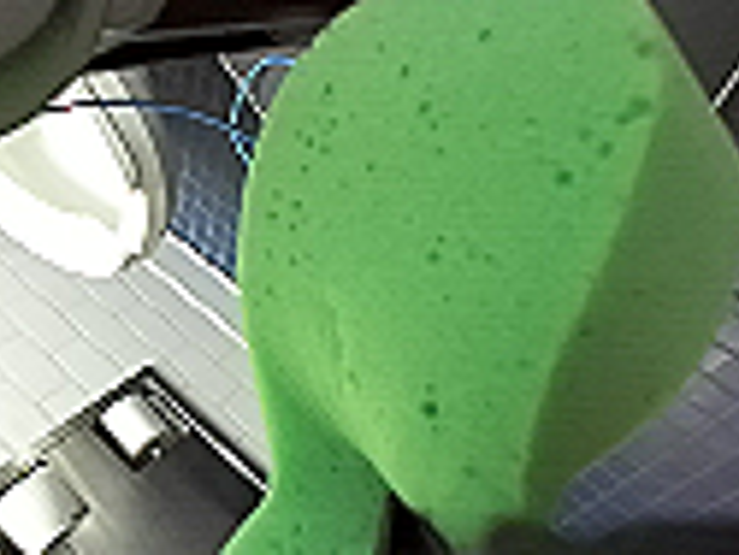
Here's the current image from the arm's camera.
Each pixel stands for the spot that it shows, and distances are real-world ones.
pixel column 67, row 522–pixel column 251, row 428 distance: 35.8 centimeters
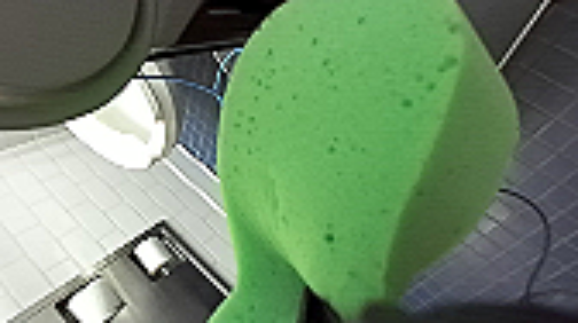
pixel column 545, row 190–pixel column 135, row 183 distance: 127.2 centimeters
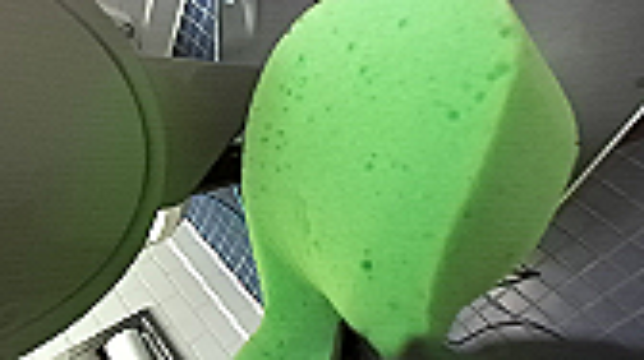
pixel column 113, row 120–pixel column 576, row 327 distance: 79.9 centimeters
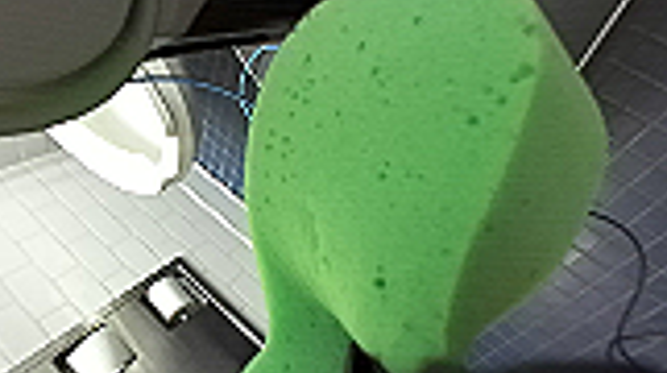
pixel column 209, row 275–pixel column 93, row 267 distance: 32.4 centimeters
